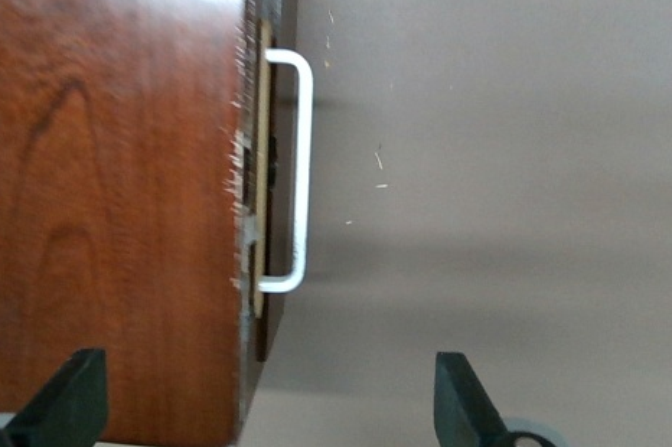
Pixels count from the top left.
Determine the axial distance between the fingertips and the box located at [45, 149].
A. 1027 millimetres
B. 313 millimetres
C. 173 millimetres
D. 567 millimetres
C.
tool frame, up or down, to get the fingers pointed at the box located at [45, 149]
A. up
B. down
A.
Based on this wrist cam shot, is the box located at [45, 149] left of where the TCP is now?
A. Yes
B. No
A.
